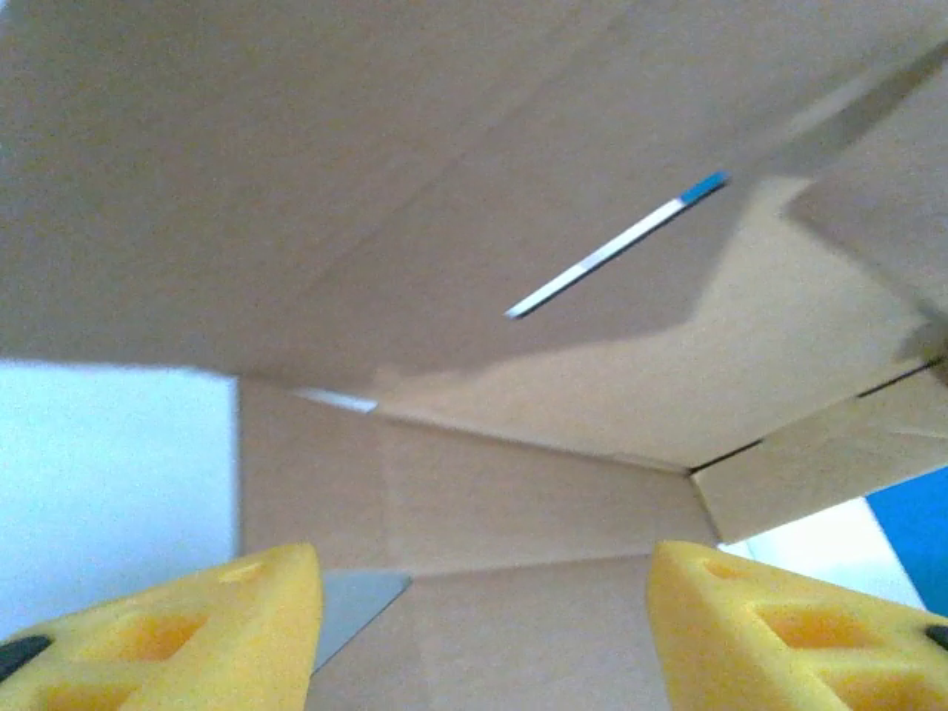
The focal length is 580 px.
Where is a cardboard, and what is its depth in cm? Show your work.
Location: (877, 440)
Opposite edges: (817, 414), (851, 498)
Size in the image = √((851 − 817)² + (498 − 414)²) = 91 px
Actual size ≈ 4.8 cm
Distance = focal length × actual size ÷ size in the image = 580 × 4.8 ÷ 91 = 30.6 cm
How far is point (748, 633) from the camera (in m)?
0.063
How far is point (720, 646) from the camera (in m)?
0.068
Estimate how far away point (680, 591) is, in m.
0.080
